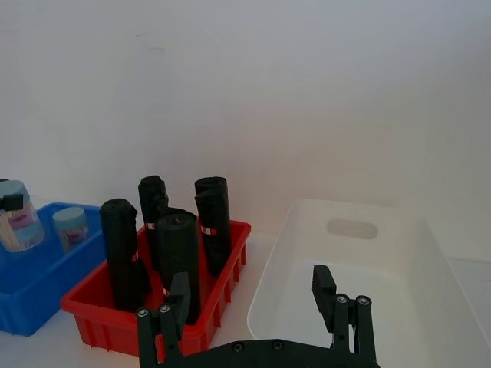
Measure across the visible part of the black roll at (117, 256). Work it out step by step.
Real size ≈ 3.7 cm
Edge pixels: (107, 258), (137, 253)
Apparent size = √((137 − 107)² + (258 − 253)²) = 30 px
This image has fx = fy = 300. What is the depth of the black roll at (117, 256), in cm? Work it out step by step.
Distance from the camera = focal length × real size ÷ apparent size = 300 × 3.7 ÷ 30 = 37.0 cm
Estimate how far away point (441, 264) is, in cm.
34.1
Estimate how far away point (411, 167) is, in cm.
49.7
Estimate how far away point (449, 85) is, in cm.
44.0
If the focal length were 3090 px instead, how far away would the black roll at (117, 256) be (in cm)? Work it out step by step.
Distance from the camera = focal length × real size ÷ apparent size = 3090 × 3.7 ÷ 30 = 381.1 cm
